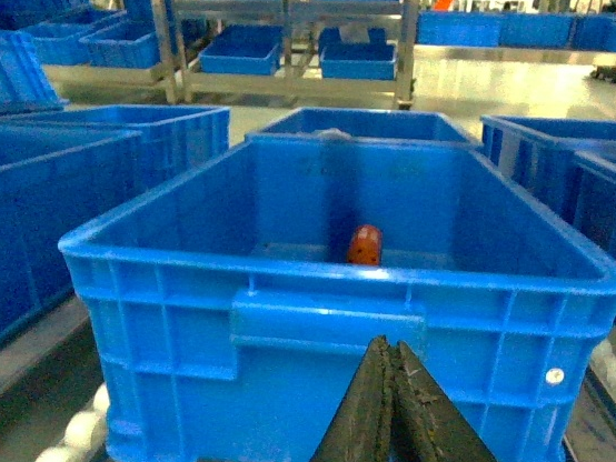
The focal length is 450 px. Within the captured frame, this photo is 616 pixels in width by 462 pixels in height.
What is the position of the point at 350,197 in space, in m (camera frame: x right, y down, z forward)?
(0.064, -0.050, 0.660)

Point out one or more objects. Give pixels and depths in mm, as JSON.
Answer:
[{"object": "small orange cylinder", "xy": [365, 245], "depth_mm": 606}]

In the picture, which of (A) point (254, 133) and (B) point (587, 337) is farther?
(A) point (254, 133)

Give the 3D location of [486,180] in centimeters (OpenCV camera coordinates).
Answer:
(20.9, -5.9, 51.2)

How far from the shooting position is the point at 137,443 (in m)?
0.311

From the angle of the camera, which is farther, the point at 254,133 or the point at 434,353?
the point at 254,133

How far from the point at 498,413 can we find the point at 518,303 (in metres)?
0.080

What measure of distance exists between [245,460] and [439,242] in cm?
44.9

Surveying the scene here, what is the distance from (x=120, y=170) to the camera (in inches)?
26.42

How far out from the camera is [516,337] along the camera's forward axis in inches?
9.42

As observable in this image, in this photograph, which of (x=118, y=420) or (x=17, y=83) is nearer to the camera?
(x=118, y=420)

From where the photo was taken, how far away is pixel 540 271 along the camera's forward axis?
0.329 meters

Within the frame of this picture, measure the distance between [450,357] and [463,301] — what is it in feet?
0.129

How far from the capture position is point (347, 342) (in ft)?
0.782

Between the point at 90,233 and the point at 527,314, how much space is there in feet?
0.864

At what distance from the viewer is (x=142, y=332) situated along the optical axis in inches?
10.83

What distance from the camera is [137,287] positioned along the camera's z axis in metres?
0.263

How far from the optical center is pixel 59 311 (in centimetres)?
47.4
